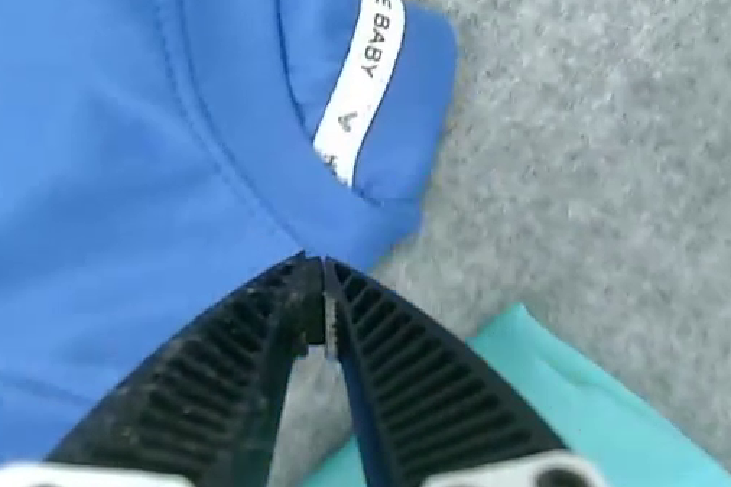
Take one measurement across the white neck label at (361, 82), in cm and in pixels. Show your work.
Real size ≈ 1.2 cm
Endpoints: (338, 76), (385, 89)
Size in the image = sqrt((385 - 338)^2 + (89 - 76)^2) = 49 px
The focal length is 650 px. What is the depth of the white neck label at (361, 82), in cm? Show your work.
Depth = focal length * real size / size in the image = 650 * 1.2 / 49 = 15.9 cm
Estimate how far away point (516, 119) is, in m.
0.171
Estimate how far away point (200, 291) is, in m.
0.162
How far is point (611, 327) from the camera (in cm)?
19.3
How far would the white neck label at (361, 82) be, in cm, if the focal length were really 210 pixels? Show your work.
Depth = focal length * real size / size in the image = 210 * 1.2 / 49 = 5.1 cm
